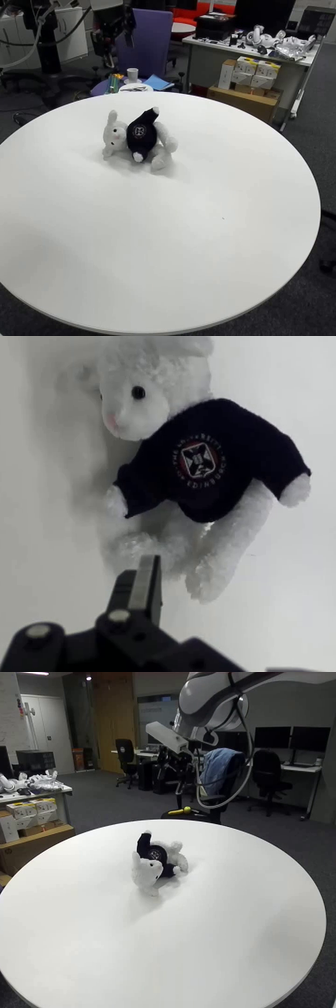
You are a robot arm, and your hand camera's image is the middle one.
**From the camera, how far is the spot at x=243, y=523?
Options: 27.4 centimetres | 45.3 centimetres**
45.3 centimetres

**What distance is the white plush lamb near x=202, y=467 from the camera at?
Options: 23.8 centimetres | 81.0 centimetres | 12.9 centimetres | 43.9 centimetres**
43.9 centimetres

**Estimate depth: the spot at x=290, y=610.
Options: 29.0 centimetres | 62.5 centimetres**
62.5 centimetres

